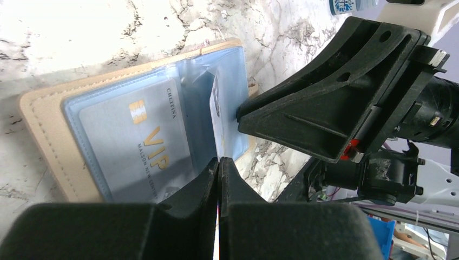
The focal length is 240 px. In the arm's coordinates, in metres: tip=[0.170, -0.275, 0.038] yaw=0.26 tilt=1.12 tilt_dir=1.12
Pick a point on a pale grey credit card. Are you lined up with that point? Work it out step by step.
Pale grey credit card: pixel (132, 123)
Spot straight below the gripper: (194, 157)
Error right in the image ≈ -0.044 m
Error up in the image ≈ 0.027 m
Image right, in the arm's axes = (cos(yaw), sin(yaw)) = (cos(0.26), sin(0.26)) = (0.966, 0.257)
Image up, in the arm's axes = (-sin(yaw), cos(yaw)) = (-0.257, 0.966)
Move = error right × image right + error up × image up = -0.044 × (0.966, 0.257) + 0.027 × (-0.257, 0.966) = (-0.049, 0.015) m
Goal = tip + move = (0.170, -0.275) + (-0.049, 0.015) = (0.121, -0.260) m
Distance to move = √((-0.049)² + 0.015²) = 0.051 m
Lined up (within 0.02 m)? 0.051 ≥ 0.02, so no
